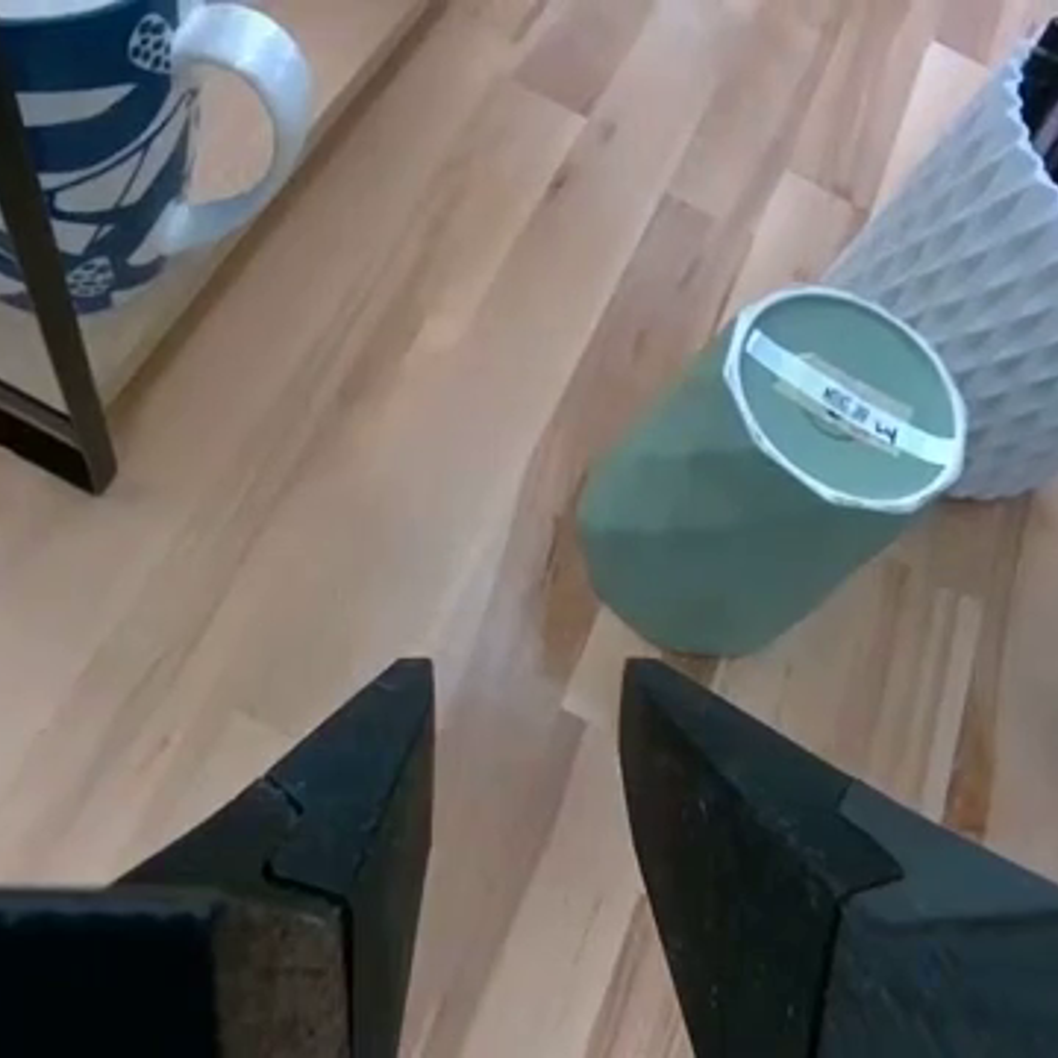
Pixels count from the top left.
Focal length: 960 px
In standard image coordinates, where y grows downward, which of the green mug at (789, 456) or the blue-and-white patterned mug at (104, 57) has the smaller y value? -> The blue-and-white patterned mug.
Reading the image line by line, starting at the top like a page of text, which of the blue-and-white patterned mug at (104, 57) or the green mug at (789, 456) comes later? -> The green mug.
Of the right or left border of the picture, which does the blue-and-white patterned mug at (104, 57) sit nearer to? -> Left.
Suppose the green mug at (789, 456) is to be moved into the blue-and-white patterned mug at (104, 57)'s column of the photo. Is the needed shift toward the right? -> No.
